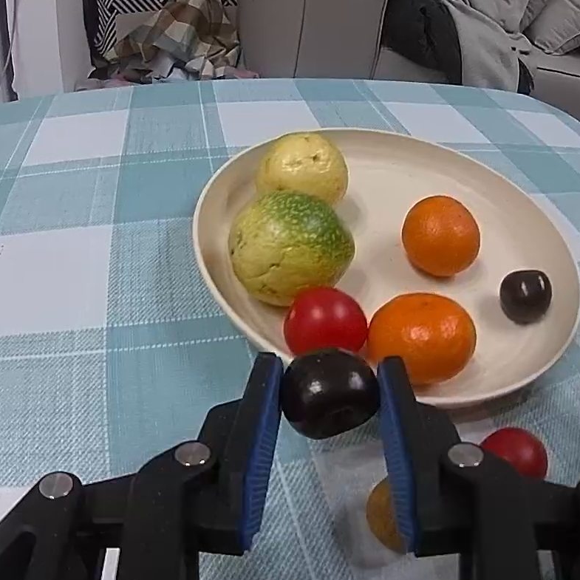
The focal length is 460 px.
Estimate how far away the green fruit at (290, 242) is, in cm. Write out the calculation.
Real span ~ 4.6 cm
Edges: (233, 269), (341, 220)
Span in pixels = sqrt((341 - 233)**2 + (269 - 220)**2) = 119 px
Depth = focal length * real span / span in pixels = 460 * 4.6 / 119 = 17.8 cm
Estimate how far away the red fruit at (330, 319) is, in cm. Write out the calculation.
Real span ~ 3.0 cm
Edges: (284, 322), (366, 318)
Span in pixels = sqrt((366 - 284)**2 + (322 - 318)**2) = 82 px
Depth = focal length * real span / span in pixels = 460 * 3.0 / 82 = 16.8 cm
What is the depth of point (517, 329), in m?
0.21
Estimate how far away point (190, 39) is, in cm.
125.2
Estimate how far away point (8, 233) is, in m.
0.21
